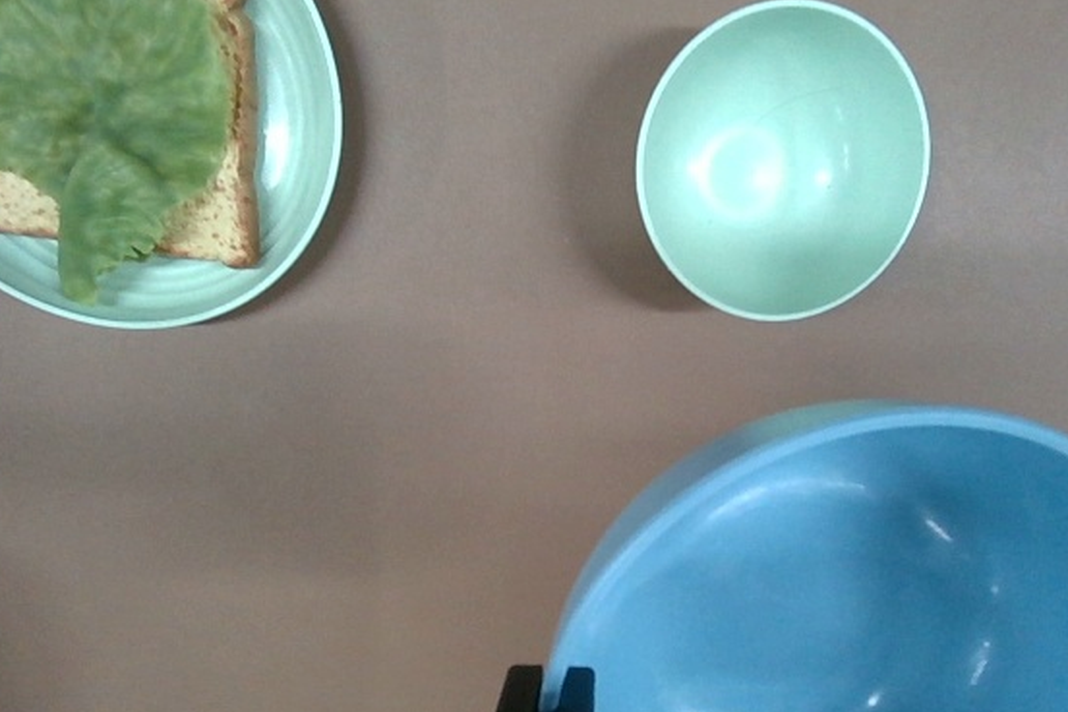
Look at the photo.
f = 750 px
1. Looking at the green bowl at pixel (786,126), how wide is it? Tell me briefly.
133 millimeters or so.
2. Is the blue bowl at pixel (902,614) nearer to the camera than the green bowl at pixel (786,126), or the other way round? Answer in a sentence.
The blue bowl is in front.
